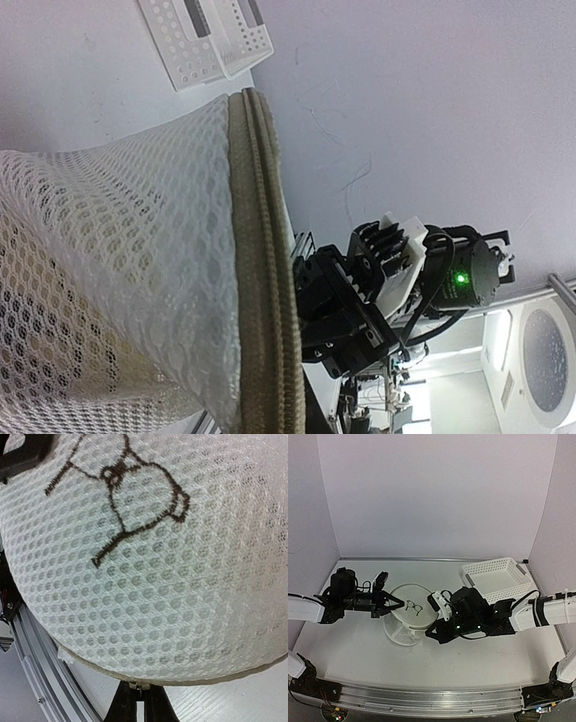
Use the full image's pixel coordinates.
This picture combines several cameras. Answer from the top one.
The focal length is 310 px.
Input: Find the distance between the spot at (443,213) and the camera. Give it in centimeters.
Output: 70.5 centimeters from the camera.
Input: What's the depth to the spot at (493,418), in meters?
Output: 3.224 meters, roughly.
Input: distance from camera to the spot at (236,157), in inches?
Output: Looks like 3.9 inches.
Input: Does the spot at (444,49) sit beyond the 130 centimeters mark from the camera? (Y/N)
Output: N
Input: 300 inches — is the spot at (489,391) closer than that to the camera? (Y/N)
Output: Y
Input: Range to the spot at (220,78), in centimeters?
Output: Depth: 35.1 centimeters.
